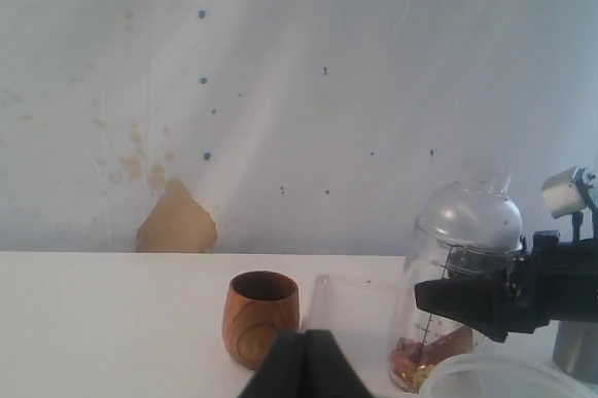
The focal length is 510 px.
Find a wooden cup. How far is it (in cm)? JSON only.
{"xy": [262, 318], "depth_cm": 39.6}
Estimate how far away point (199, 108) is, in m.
0.583
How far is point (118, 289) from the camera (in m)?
0.528
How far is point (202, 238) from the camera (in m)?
0.641
